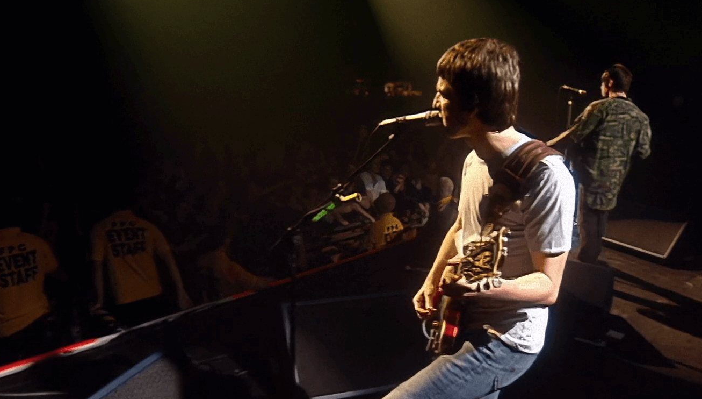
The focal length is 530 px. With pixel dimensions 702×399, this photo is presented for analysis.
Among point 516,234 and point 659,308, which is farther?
point 659,308

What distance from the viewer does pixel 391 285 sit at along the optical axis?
3.30 m

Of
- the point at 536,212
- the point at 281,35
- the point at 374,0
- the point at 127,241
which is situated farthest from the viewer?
the point at 281,35

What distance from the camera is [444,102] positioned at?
5.50 feet

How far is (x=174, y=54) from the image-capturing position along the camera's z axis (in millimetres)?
6762

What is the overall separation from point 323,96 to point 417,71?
61.2 inches

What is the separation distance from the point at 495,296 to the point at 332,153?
2526 millimetres

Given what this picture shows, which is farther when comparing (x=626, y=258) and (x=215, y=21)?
(x=215, y=21)

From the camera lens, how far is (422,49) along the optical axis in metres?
3.54

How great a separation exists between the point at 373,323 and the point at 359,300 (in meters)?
0.13

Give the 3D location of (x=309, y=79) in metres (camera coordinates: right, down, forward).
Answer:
(-0.46, -1.31, 5.83)

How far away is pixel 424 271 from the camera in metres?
3.14

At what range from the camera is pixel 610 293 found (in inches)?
104

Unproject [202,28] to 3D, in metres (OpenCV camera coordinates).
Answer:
(-1.86, -2.13, 6.63)

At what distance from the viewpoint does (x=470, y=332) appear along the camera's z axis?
5.45 feet

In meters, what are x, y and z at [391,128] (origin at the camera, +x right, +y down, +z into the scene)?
(0.16, -0.28, 2.11)

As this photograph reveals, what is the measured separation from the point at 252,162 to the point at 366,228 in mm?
1732

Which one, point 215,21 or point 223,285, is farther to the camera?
point 215,21

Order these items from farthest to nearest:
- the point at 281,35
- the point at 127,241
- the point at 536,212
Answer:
the point at 281,35, the point at 127,241, the point at 536,212

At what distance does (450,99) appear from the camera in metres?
1.66

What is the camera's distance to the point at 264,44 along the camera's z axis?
6.80m

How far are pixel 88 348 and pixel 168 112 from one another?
4262 millimetres

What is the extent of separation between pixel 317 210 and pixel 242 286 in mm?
1720
